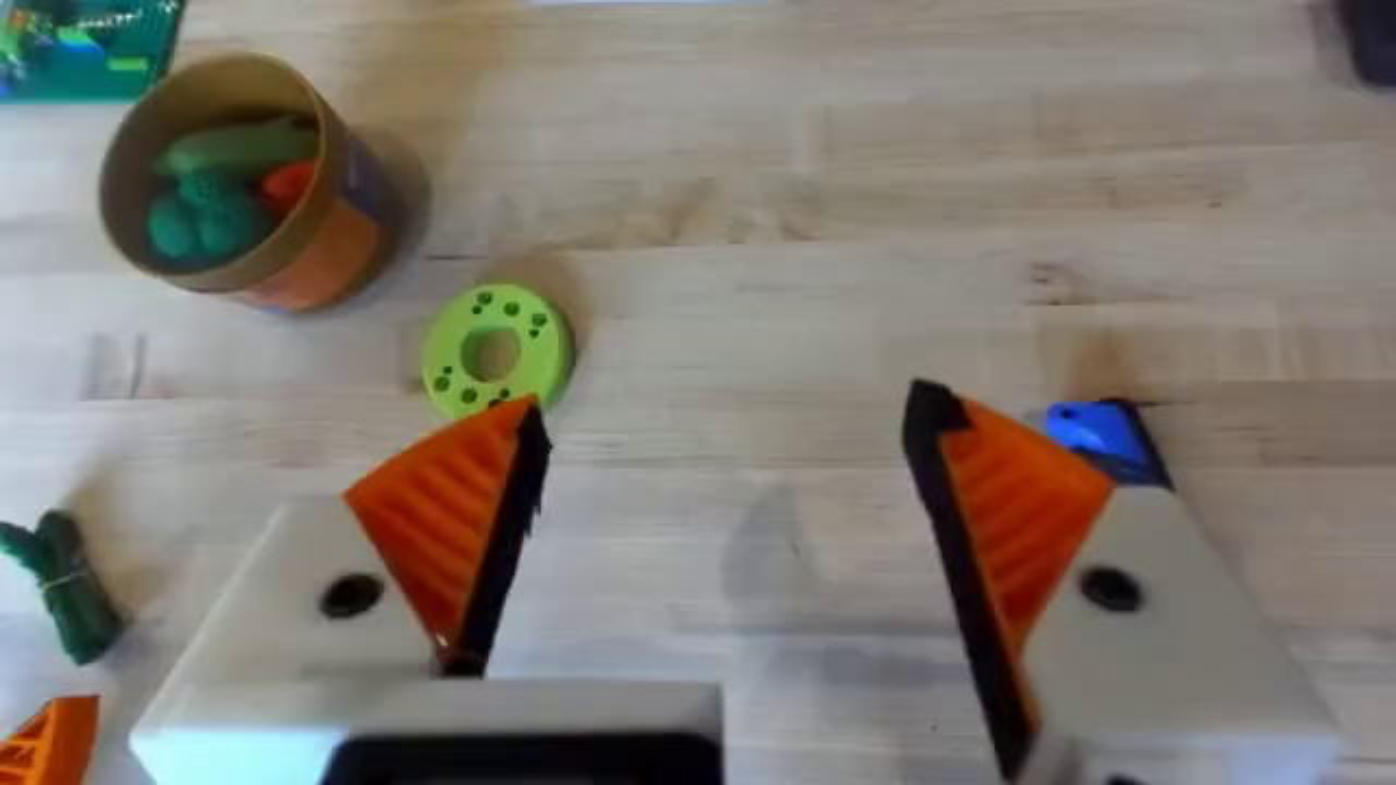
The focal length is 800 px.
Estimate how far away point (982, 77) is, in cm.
49.3
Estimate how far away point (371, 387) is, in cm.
50.1
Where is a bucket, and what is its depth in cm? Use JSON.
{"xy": [321, 254], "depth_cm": 45.8}
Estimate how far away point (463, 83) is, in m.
0.548
